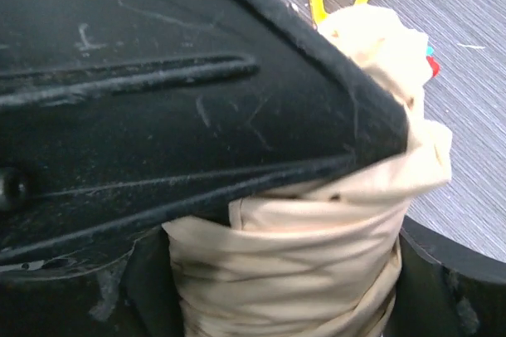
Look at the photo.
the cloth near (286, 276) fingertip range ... 6.8 cm
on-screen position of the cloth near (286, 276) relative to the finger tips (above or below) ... below
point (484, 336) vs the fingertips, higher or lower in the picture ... lower
